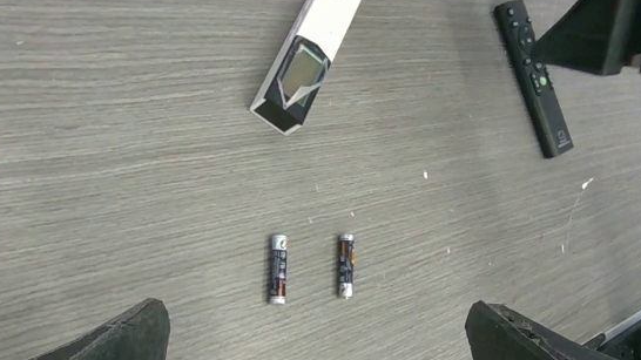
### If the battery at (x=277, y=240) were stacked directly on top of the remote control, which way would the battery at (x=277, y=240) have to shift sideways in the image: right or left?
right

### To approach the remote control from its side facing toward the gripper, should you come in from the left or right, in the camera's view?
left

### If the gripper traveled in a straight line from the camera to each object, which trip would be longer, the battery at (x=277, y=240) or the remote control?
the remote control

